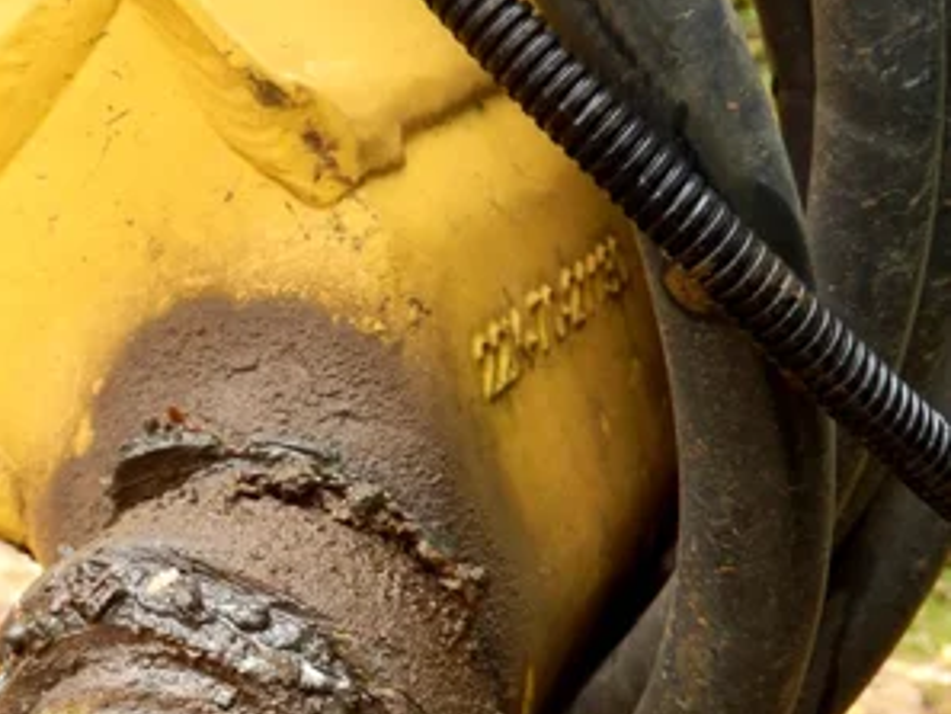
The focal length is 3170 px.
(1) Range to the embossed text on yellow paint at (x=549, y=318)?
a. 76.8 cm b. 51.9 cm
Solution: a. 76.8 cm
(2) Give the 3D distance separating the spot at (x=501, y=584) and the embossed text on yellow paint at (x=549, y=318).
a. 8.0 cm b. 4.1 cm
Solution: a. 8.0 cm
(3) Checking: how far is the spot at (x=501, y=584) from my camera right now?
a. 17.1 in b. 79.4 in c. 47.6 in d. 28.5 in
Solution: d. 28.5 in
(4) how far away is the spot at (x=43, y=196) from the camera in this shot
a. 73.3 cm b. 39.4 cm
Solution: a. 73.3 cm
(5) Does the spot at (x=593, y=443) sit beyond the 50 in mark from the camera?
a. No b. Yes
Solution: a. No
